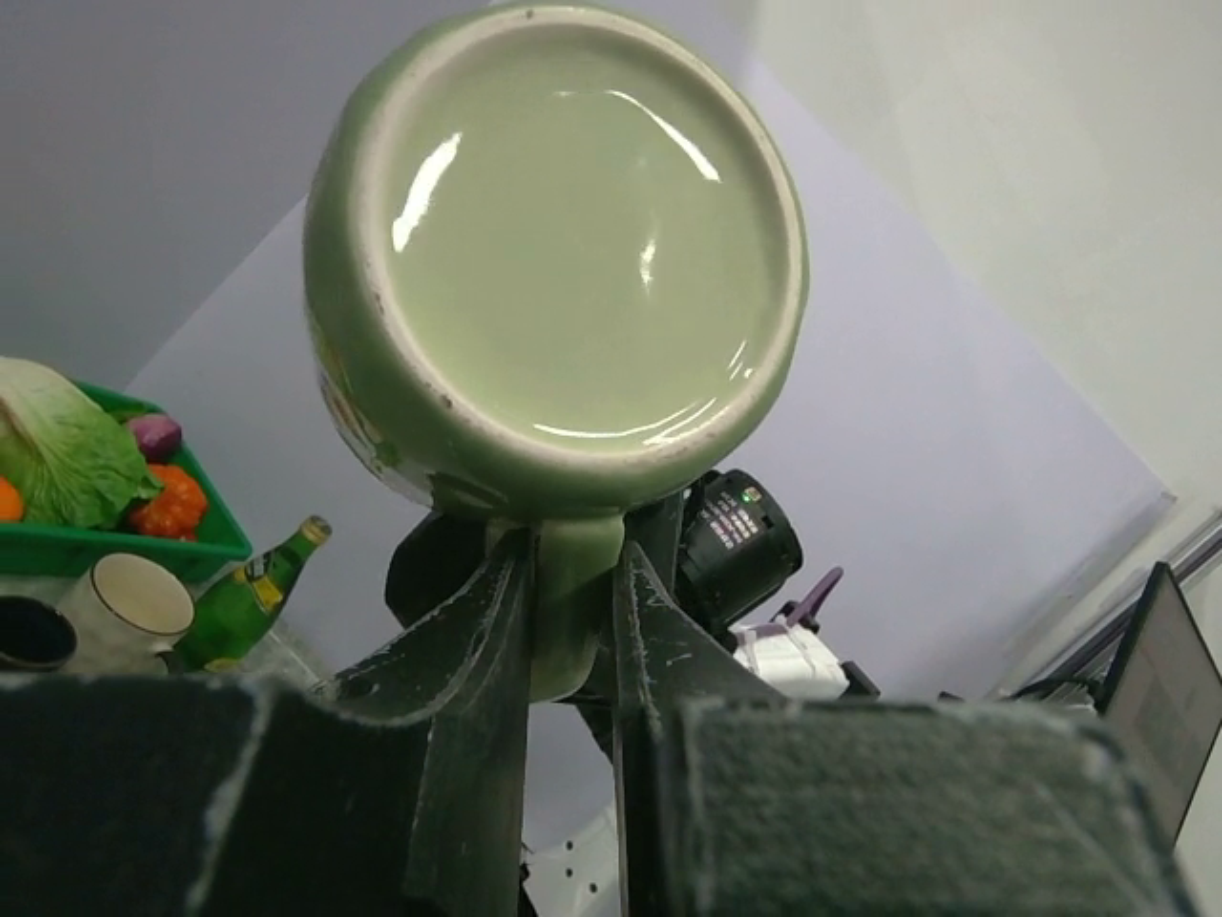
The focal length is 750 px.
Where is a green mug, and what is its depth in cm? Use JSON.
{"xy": [558, 239], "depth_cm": 10.7}
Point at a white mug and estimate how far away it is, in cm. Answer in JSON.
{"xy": [128, 610], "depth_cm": 57.5}
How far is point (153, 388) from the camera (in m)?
0.961
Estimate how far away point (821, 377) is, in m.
0.902
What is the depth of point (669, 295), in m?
0.113
